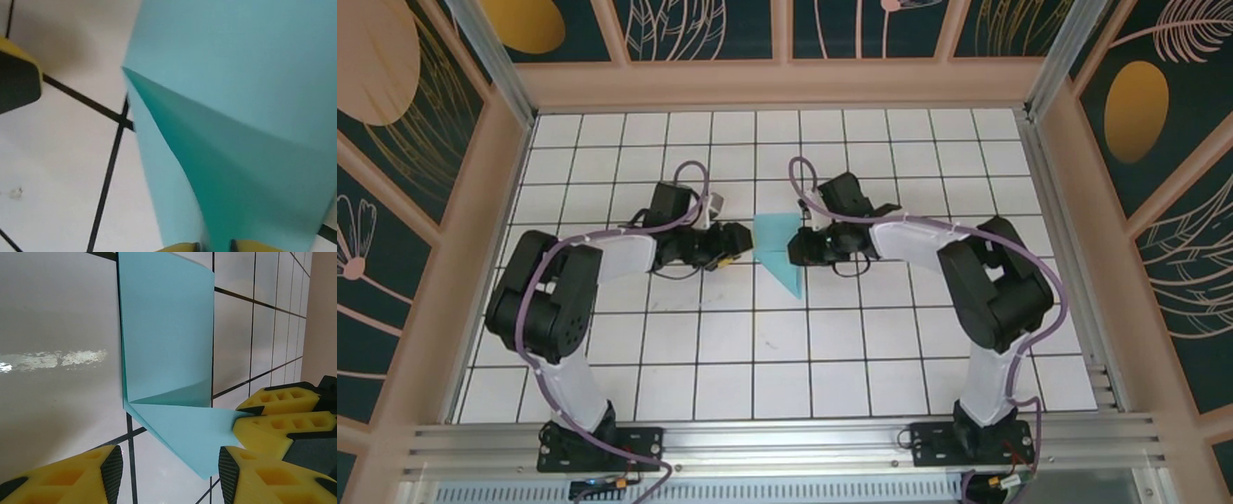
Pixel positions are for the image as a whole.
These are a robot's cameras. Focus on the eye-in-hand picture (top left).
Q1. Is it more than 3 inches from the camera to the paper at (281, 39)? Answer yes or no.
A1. yes

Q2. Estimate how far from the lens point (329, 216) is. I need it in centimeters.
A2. 10.6 centimeters

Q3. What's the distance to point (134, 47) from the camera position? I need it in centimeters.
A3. 15.3 centimeters

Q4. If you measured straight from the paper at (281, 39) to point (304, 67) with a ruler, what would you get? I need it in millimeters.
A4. 12 millimeters

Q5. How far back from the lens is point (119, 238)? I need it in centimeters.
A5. 16.4 centimeters

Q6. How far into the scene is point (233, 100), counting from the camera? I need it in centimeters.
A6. 12.3 centimeters

